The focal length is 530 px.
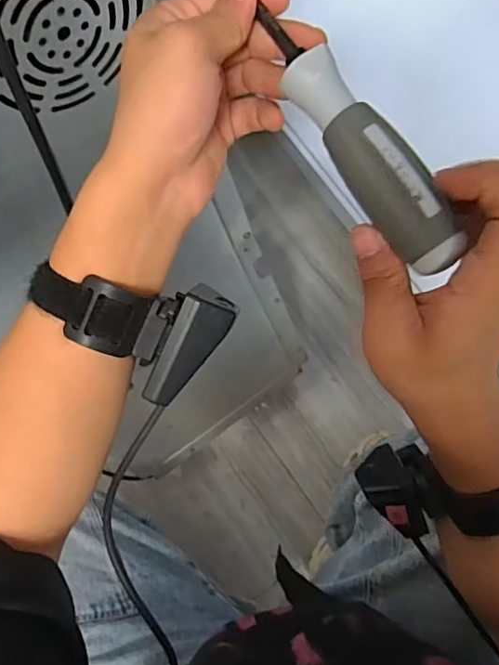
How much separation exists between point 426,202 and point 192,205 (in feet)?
0.37

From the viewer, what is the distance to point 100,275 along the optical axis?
0.865 ft

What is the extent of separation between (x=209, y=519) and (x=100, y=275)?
2.211ft

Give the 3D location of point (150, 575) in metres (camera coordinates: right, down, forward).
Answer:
(-0.110, 0.269, 0.572)

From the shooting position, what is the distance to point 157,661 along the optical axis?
48.3 centimetres

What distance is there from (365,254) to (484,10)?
2.430 feet

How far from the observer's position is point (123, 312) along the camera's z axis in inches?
10.42

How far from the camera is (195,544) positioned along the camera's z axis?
33.46 inches

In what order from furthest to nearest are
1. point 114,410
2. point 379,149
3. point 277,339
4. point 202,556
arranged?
point 202,556
point 277,339
point 114,410
point 379,149

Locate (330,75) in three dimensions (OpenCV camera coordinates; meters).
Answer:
(0.036, -0.114, 0.243)

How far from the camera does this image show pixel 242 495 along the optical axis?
0.85 metres

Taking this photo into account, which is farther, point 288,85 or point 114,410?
point 114,410

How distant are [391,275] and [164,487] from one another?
0.72 metres

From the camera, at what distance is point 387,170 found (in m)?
0.23

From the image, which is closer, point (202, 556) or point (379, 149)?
point (379, 149)

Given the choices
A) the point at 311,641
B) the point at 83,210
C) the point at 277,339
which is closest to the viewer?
the point at 83,210

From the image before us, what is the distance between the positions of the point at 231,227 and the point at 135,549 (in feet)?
1.25

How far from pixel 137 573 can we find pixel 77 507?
31.7cm

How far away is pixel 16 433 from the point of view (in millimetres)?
262

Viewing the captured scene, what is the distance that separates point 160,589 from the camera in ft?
1.82

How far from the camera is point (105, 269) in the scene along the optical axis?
26.3 cm

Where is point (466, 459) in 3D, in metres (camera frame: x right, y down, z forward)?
(0.112, 0.066, 0.273)

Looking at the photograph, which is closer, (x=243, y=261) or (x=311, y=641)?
(x=311, y=641)
